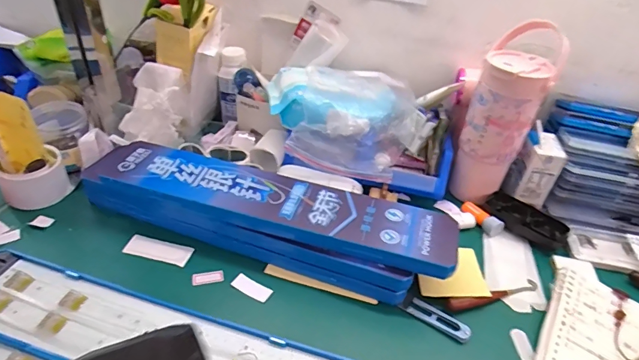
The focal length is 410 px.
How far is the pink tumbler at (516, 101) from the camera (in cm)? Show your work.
Edge pixels: (547, 20), (454, 196)
Actual span across the view ≈ 28.0 cm
Span in the image = sqrt((547 - 454)^2 + (196 - 20)^2) = 199 px
Depth = focal length * actual span / span in the image = 410 * 28.0 / 199 = 57.7 cm
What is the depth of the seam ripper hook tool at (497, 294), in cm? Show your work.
Edge pixels: (446, 307), (537, 285)
Actual span across the view ≈ 11.1 cm
Span in the image = sqrt((537 - 446)^2 + (307 - 285)^2) = 94 px
Depth = focal length * actual span / span in the image = 410 * 11.1 / 94 = 48.4 cm
